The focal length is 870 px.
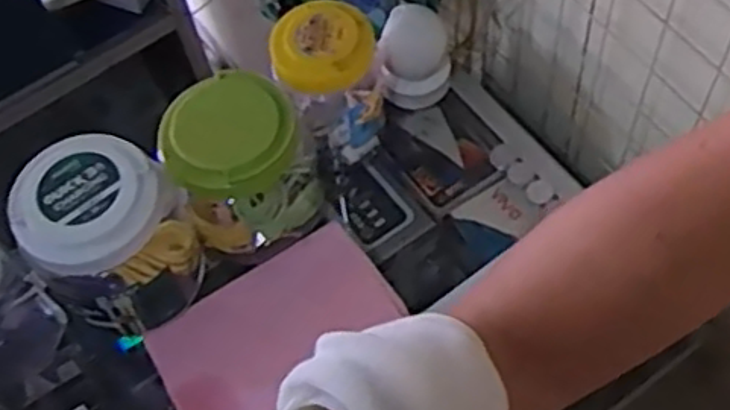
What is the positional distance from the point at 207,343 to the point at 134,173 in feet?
0.664

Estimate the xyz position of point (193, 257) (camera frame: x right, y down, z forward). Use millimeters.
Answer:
(-156, 48, 791)

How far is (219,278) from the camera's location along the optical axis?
2.742 feet

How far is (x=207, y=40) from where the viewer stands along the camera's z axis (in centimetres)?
176.0

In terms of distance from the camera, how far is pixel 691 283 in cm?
29.2

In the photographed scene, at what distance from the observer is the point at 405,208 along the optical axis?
89.2 centimetres

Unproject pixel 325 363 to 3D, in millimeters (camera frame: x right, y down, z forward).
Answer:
(-14, 56, 307)

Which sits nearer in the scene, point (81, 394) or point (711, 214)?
point (711, 214)

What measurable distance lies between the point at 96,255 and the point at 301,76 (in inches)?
9.26

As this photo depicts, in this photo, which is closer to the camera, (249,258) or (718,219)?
(718,219)

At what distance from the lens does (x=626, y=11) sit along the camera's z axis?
744 millimetres

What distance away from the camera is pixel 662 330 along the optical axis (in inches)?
12.21

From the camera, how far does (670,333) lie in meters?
0.313

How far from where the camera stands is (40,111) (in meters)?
1.607

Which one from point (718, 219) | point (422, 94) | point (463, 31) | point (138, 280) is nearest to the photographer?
point (718, 219)

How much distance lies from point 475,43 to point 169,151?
0.397m

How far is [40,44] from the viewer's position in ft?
4.959

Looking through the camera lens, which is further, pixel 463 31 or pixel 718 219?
pixel 463 31

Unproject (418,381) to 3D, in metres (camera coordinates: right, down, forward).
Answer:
(0.017, 0.058, 0.283)

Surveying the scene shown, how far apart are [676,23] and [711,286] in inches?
17.13

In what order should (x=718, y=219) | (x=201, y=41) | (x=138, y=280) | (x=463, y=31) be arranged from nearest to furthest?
(x=718, y=219), (x=138, y=280), (x=463, y=31), (x=201, y=41)

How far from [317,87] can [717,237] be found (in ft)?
1.751

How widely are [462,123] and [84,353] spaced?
434 millimetres
